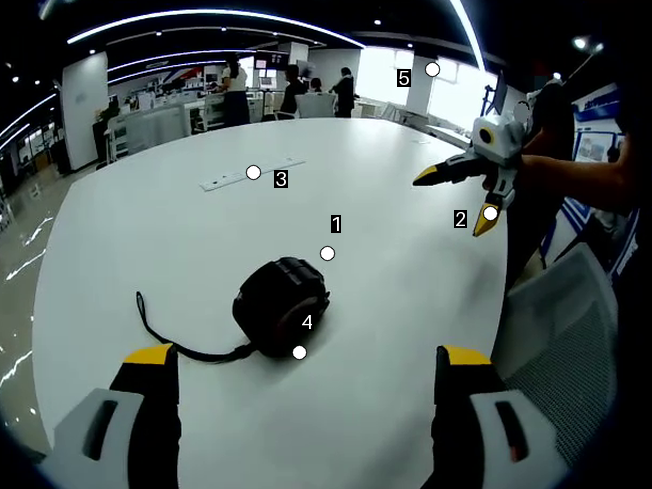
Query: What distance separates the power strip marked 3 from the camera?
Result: Somewhere near 50.8 centimetres.
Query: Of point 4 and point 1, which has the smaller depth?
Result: The closer one is point 4.
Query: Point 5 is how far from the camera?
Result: Roughly 363.0 centimetres.
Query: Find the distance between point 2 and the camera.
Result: It's about 22.8 centimetres away.
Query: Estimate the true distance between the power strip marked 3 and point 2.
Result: 49.4 centimetres
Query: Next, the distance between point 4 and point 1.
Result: Roughly 15.3 centimetres.
